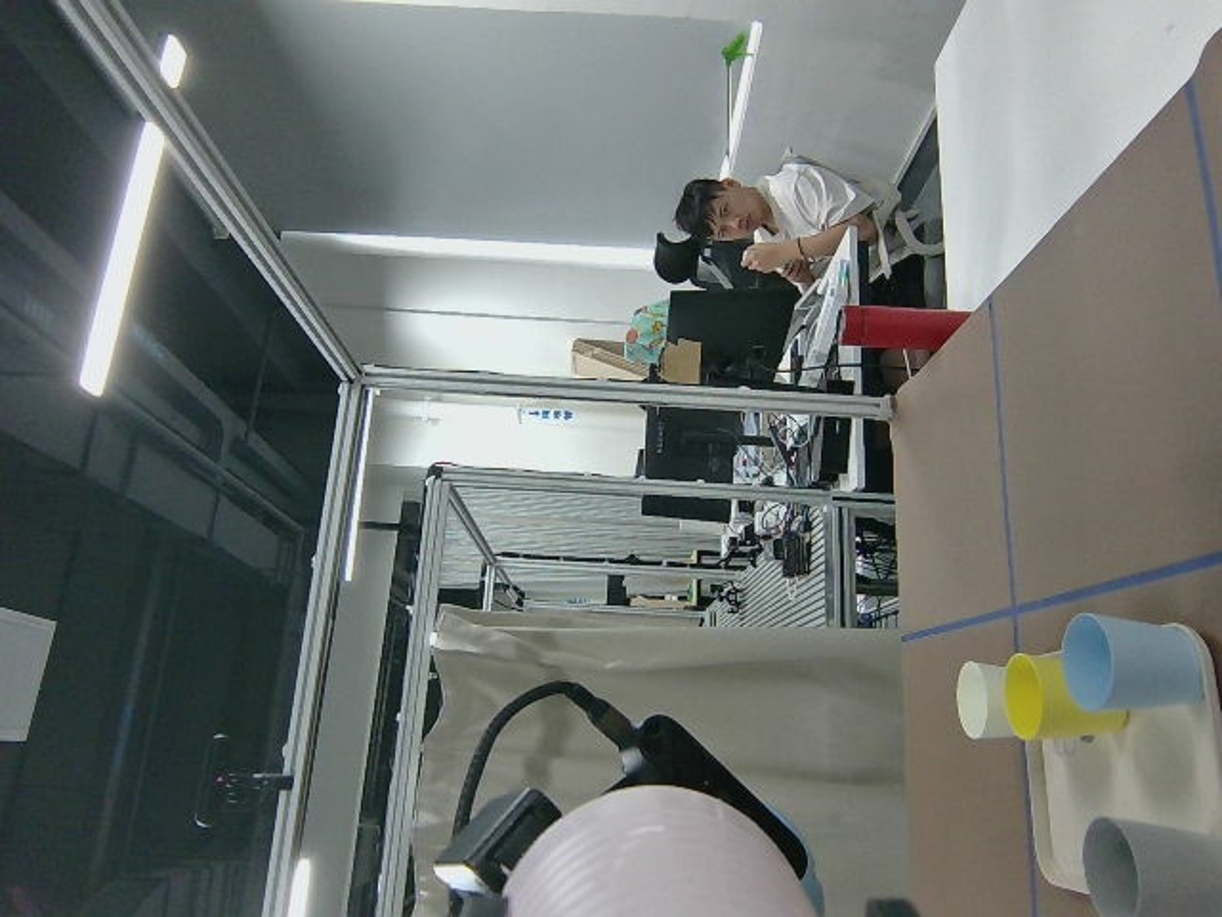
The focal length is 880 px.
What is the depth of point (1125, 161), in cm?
83.2
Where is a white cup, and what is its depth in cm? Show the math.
Pixel: (982, 682)
Endpoints: (978, 664), (987, 738)
Span in the image = √((987 − 978)² + (738 − 664)²) = 75 px
True span ≈ 7.2 cm
Depth = focal length × true span ÷ span in the image = 880 × 7.2 ÷ 75 = 84.5 cm
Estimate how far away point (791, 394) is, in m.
1.48
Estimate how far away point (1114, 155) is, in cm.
104.3
